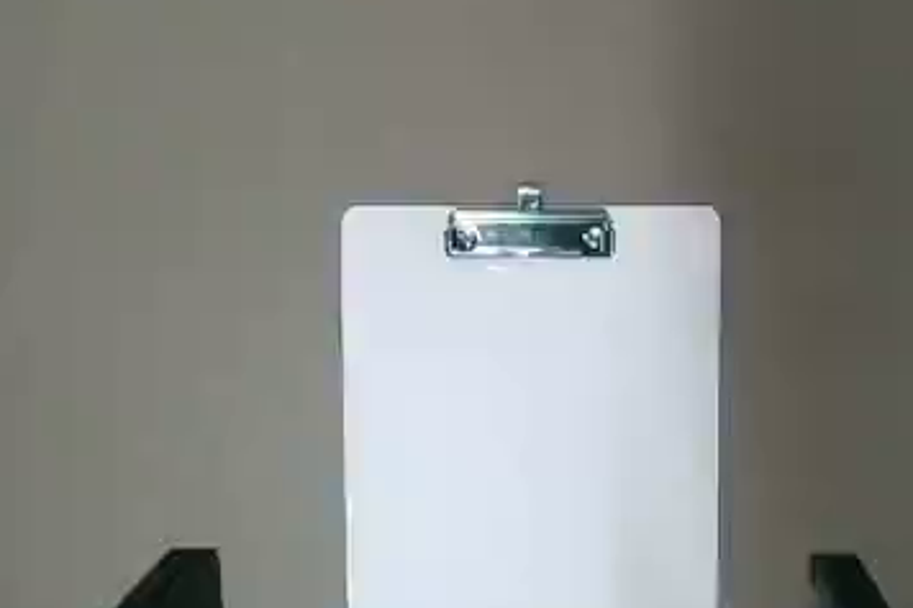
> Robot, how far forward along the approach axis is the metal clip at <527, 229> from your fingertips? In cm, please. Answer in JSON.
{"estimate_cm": 43.5}
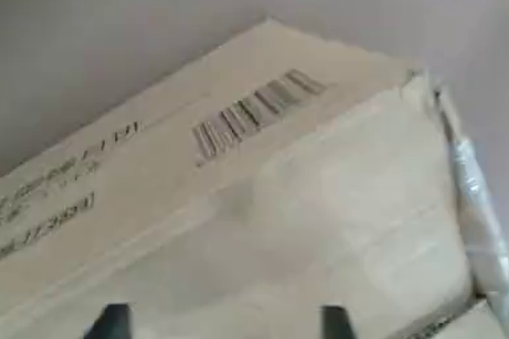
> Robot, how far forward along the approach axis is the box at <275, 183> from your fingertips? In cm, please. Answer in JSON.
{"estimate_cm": 1.0}
